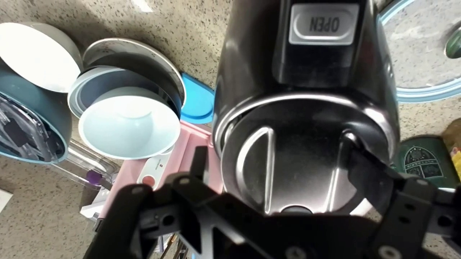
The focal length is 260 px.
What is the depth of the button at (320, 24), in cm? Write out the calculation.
Physical size ≈ 3.2 cm
Endpoints: (290, 24), (356, 24)
Apparent size = 356 − 290 = 66 px
Distance from the camera = focal length × physical size / apparent size = 260 × 3.2 / 66 = 12.6 cm
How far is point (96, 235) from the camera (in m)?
0.085
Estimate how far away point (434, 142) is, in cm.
47.2
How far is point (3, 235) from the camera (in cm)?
60.7
